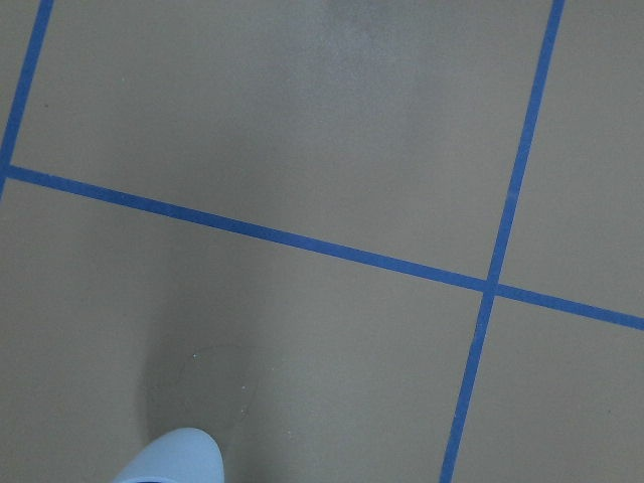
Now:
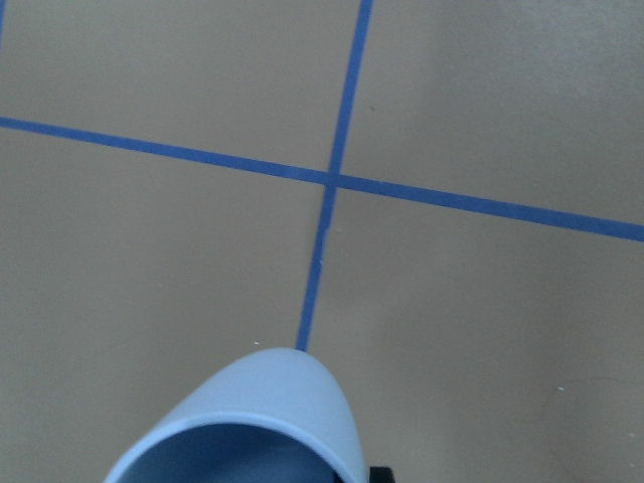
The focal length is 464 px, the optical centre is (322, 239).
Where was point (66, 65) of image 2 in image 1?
out of view
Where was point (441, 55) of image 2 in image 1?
[86, 43]
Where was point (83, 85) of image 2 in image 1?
out of view
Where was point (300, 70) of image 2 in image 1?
out of view
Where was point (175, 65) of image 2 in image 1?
out of view
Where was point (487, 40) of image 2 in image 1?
[129, 38]
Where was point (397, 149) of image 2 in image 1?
[39, 126]
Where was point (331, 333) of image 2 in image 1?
out of view
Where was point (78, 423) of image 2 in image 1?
out of view
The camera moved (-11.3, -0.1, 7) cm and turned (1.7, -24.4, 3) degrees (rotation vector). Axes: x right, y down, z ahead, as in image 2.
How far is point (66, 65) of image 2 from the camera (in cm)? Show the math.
In image 1: out of view, so can't triangulate
Depth: about 45.7 cm
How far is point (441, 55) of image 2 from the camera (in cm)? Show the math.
In image 1: (86, 43)
Lens distortion: small
With the camera's turn undone = (86, 43) rotated by (-1.7, 24.4, -3) degrees = (294, 86)
Shift in x = 294 - 441 = -147 px
Pixels from centre = 294 - 322 = -28 px
Depth = (focal length * move right - pixels from centre * move ahead) / shift = (464 * (-11.3) - (-28) * 7) / (-147) = (-5243.2 - (-196)) / (-147) = -5047.2 / (-147) = 34.3 cm
